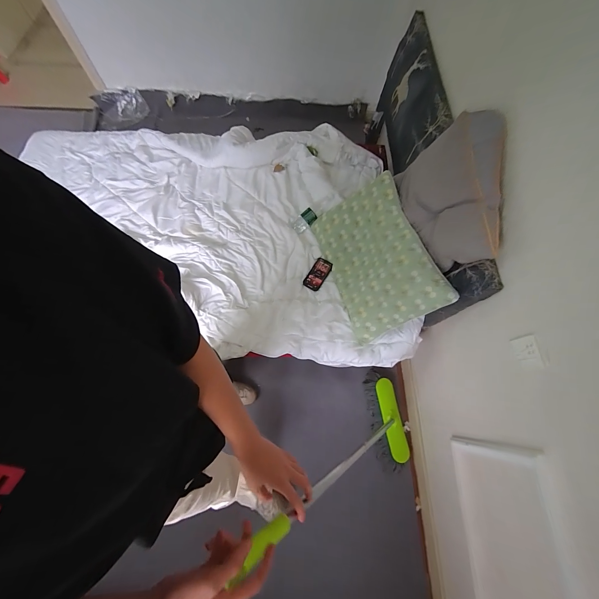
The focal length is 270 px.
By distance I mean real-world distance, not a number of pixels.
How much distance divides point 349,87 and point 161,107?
4.649ft

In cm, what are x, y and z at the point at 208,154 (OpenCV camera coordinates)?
(-47.3, -76.0, 140.9)

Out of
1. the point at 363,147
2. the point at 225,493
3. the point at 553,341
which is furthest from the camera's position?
the point at 363,147

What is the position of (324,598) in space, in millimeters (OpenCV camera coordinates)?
(111, 1309, 1180)

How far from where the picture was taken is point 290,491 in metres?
0.47

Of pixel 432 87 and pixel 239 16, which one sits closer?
pixel 432 87

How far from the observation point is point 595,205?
74.5 cm

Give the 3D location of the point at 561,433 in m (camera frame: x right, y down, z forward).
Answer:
(0.835, 0.429, 0.862)

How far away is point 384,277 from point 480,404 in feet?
2.10

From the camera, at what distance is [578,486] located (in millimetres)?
802

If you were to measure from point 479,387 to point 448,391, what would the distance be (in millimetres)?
118

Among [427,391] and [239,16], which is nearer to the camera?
[427,391]

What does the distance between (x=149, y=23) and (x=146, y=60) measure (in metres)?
0.28

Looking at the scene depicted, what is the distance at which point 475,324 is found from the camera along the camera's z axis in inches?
40.91

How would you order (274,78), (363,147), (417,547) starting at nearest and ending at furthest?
(417,547)
(363,147)
(274,78)

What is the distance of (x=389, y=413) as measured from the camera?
1258mm

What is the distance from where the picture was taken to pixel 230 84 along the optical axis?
1.95 meters

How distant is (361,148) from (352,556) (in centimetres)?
192.6

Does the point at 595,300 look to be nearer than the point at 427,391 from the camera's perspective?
Yes

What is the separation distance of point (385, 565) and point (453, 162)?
1574 mm

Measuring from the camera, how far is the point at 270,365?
138.3 centimetres

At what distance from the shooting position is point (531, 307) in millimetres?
902

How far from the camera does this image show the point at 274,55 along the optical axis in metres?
1.63
